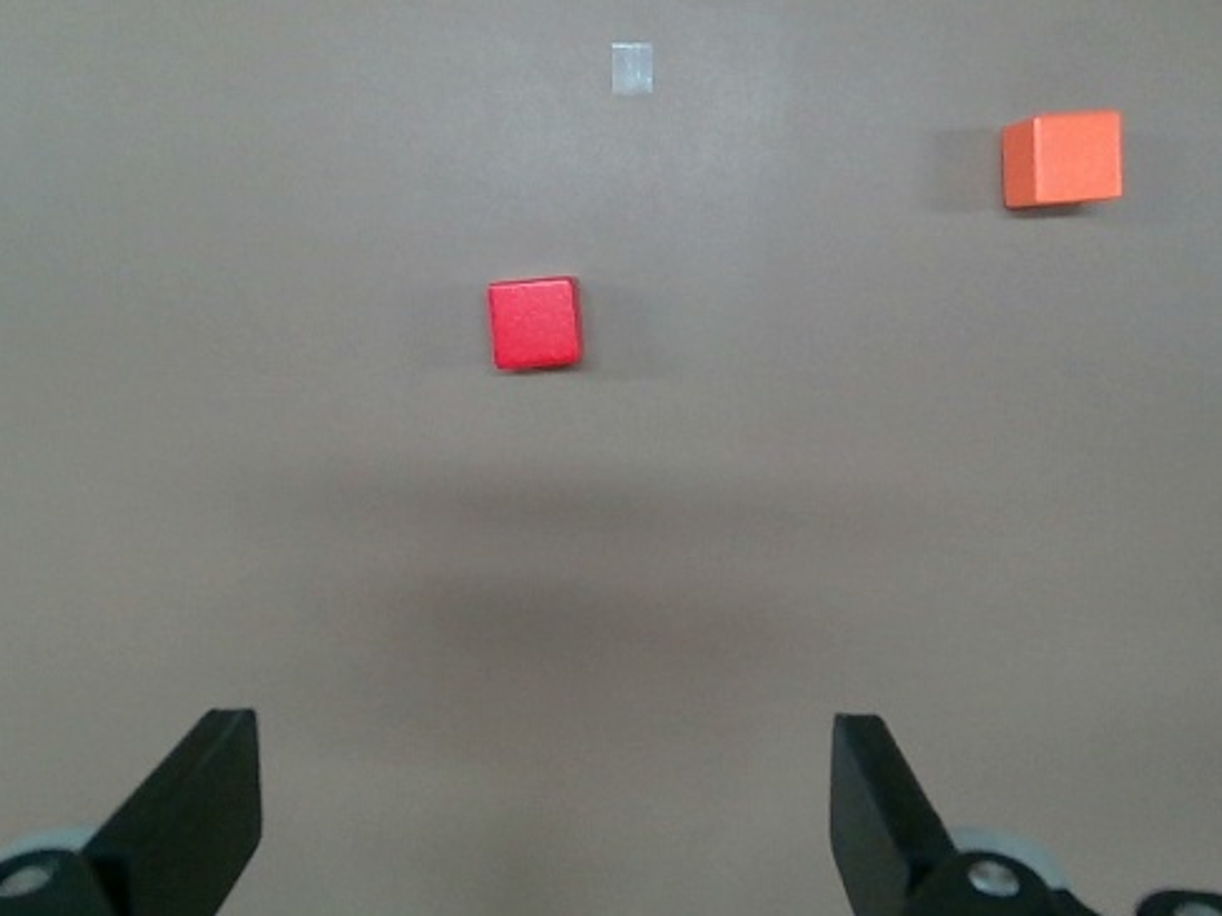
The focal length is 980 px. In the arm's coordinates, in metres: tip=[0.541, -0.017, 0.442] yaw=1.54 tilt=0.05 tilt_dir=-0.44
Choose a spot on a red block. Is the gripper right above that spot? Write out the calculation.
Red block: at (533, 312)
Going straight down, the gripper lands at: (607, 373)
Offset right in the picture ≈ -0.041 m
Offset up in the picture ≈ 0.042 m
Picture right, in the arm's axes = (cos(yaw), sin(yaw)) = (cos(1.54), sin(1.54)) = (0.031, 1.000)
Picture up, in the arm's axes = (-sin(yaw), cos(yaw)) = (-1.000, 0.031)
Move = offset right × picture right + offset up × picture up = -0.041 × (0.031, 1.000) + 0.042 × (-1.000, 0.031) = (-0.043, -0.040) m
New position = tip + move = (0.541, -0.017) + (-0.043, -0.040) = (0.498, -0.057) m
Distance to move = √((-0.043)² + (-0.040)²) = 0.059 m
Lined up (within 0.02 m)? 0.059 ≥ 0.02, so no
